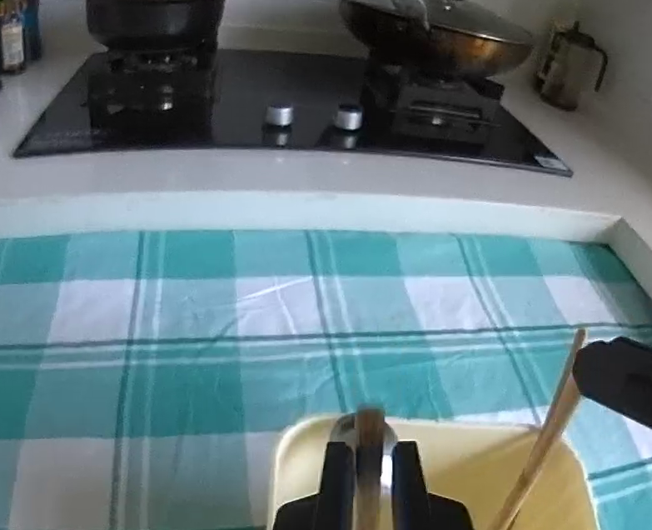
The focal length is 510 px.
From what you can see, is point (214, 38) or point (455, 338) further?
point (214, 38)

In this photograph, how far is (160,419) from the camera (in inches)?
14.30

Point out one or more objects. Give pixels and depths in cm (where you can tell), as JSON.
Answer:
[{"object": "teal checked cloth", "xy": [103, 358], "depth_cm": 40.0}, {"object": "lidded wok", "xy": [437, 24]}, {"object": "wooden chopstick", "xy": [367, 525]}, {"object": "pale yellow tray", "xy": [569, 500], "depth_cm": 22.4}, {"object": "stove", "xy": [286, 107], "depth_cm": 61.9}]

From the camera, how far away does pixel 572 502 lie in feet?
0.731

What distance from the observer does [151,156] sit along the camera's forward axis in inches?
21.99

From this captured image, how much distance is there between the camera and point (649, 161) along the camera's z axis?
80.9cm

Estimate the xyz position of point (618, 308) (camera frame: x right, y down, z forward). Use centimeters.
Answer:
(35.4, 4.6, 55.3)

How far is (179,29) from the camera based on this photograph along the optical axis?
64.1cm

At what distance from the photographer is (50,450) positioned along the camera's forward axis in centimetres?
32.5

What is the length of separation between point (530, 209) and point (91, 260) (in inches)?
19.83

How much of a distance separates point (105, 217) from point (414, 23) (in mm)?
443

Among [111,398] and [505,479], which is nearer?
[505,479]

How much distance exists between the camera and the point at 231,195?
52.1cm

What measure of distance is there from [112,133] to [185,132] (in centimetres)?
9.2

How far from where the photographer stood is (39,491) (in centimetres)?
29.8

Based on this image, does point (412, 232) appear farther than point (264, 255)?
Yes

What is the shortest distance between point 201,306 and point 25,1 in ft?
2.438

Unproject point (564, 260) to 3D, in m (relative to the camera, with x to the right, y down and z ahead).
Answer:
(0.303, -0.011, 0.607)
